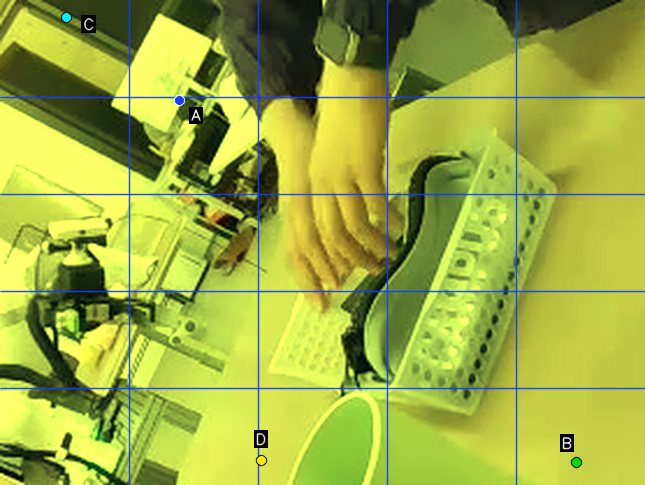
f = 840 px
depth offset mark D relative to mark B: 48.1 centimeters
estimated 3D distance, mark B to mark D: 54.4 centimeters
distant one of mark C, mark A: Mark C
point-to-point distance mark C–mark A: 169.8 centimeters
